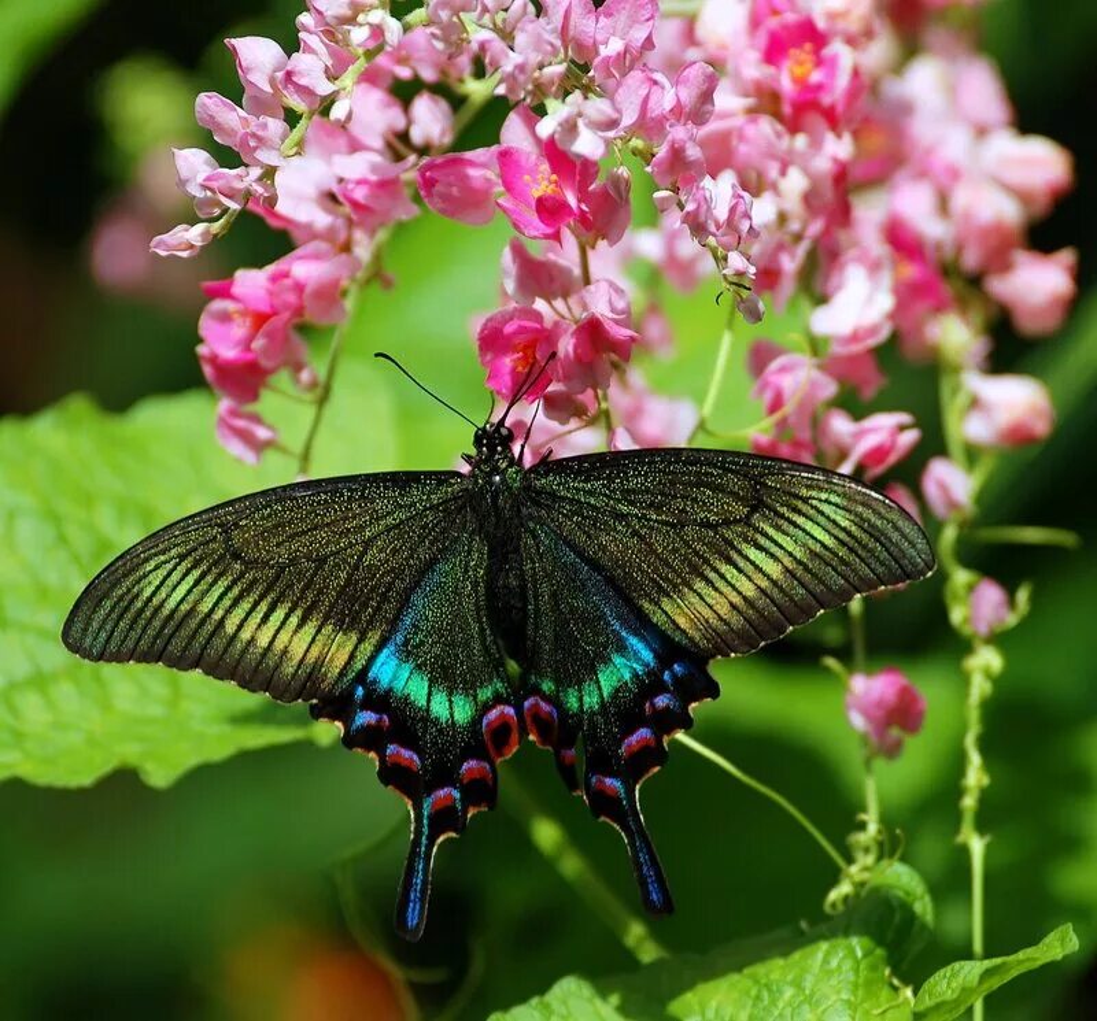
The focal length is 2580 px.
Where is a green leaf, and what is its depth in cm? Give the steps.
Pixel: (986, 976)
Endpoints: (915, 1009), (1075, 936)
Apparent size = √((1075 − 915)² + (1009 − 936)²) = 176 px
True size ≈ 1.9 cm
Distance = focal length × true size / apparent size = 2580 × 1.9 / 176 = 27.9 cm
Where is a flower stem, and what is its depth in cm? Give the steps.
Pixel: (336, 348)
Endpoints: (298, 474), (383, 228)
Apparent size = √((383 − 298)² + (474 − 228)²) = 260 px
True size ≈ 3.3 cm
Distance = focal length × true size / apparent size = 2580 × 3.3 / 260 = 32.7 cm
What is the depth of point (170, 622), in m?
0.300
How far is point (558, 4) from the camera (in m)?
0.279
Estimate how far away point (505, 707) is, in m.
0.309
